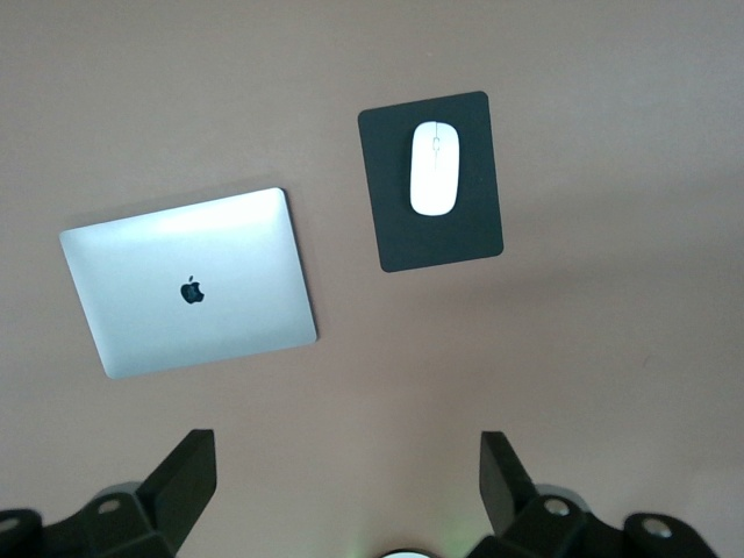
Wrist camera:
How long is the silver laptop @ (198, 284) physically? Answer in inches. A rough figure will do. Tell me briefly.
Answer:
In the real world, the longest dimension of the silver laptop @ (198, 284) is about 12 inches.
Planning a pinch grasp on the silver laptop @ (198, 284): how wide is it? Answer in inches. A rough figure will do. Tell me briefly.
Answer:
To fit around the silver laptop @ (198, 284), the fingers should spread 8 inches.
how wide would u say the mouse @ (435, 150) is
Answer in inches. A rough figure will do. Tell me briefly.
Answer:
For the mouse @ (435, 150), the width is 2 inches.
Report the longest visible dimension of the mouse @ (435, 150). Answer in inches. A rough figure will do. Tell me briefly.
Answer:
At full length, the mouse @ (435, 150) measures close to 5 inches.
